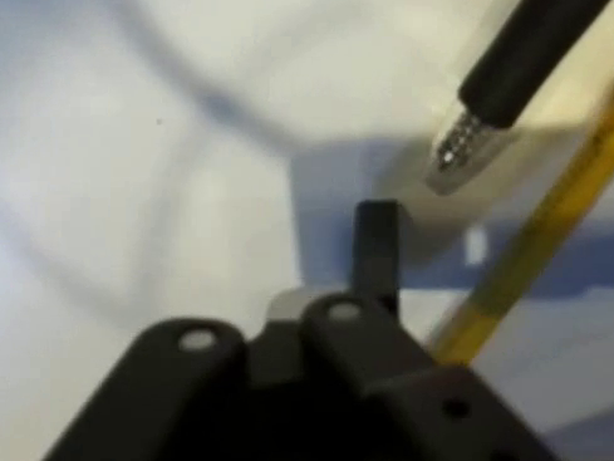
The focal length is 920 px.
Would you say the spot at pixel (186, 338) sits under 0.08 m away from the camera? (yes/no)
No
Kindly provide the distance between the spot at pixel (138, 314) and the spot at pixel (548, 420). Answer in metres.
0.086
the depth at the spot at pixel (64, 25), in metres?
0.155
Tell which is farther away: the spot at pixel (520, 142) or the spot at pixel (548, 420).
spot at pixel (548, 420)
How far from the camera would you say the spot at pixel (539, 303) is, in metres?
0.177
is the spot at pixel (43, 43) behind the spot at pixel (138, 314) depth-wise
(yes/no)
No
